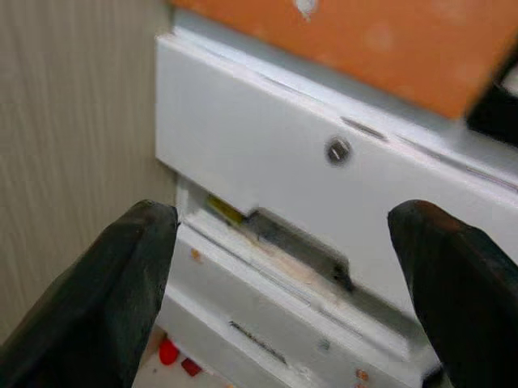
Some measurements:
How do the top drawer at (247, 137) and the small round lock at (338, 147) compare, which is closer to the camera? The small round lock.
How wide is the small round lock at (338, 147), for grasping purposes? Roughly 1.7 cm.
